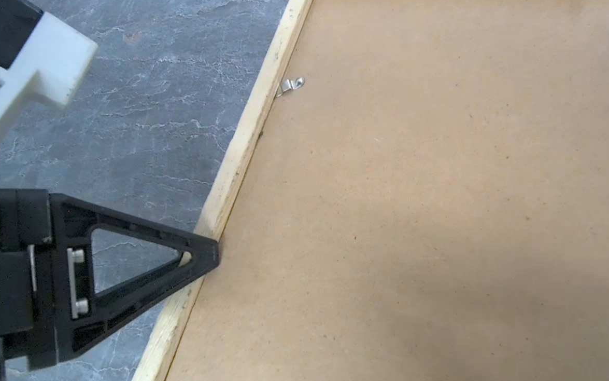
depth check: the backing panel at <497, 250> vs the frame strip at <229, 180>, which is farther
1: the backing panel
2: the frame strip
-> 2
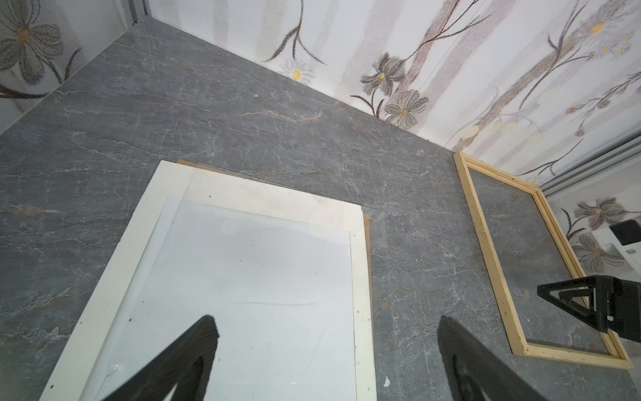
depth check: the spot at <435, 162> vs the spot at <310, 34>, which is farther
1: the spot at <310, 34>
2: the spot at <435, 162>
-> 2
